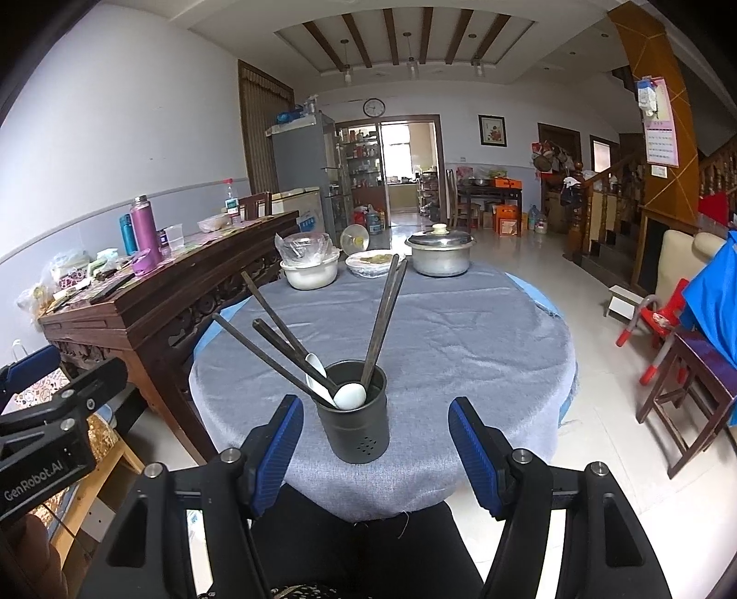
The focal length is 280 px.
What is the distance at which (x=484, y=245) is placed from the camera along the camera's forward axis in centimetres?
326.7

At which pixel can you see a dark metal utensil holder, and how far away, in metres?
(353, 417), 0.261 metres

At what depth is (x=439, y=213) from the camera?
4732mm

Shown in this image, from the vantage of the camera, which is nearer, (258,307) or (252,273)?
(258,307)

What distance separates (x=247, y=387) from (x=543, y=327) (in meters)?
0.574

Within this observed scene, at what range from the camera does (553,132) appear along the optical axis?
11.166 ft

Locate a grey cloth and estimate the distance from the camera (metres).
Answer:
(461, 332), 0.530 metres

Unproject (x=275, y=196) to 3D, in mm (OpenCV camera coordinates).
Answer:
(-692, -911, 1773)

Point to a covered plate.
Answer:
(373, 264)

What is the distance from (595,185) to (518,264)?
1.423 meters

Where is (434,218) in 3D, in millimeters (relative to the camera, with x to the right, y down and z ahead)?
(1102, -1932, 4802)

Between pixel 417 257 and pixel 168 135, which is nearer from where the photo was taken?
pixel 417 257

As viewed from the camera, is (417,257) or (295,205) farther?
(295,205)

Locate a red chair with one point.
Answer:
(663, 332)

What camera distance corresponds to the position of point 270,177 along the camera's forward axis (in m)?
2.788

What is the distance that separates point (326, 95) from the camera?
11.811ft

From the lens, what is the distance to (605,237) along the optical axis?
7.749 feet

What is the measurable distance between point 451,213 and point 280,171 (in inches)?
113.25

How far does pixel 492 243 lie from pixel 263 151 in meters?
2.998

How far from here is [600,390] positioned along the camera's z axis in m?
1.004

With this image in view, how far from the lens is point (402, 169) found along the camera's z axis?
4.516 meters

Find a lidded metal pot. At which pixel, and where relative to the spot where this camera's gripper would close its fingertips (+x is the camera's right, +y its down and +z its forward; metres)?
(441, 256), offset (0.186, -0.226, 0.625)

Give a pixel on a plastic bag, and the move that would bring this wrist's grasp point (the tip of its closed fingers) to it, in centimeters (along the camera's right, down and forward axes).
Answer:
[304,249], offset (-19.5, -24.6, 62.8)
